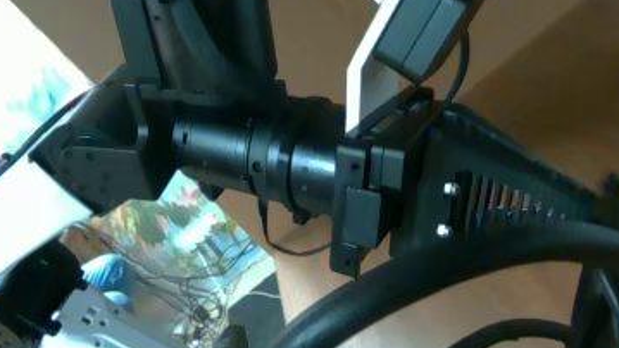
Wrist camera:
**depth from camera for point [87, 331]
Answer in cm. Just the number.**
46.9

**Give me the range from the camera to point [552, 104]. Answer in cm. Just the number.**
84.1

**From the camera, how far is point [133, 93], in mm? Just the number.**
278

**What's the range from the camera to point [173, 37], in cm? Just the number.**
24.8

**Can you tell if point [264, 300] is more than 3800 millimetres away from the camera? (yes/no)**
No.

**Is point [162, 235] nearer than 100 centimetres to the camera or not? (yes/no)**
No.

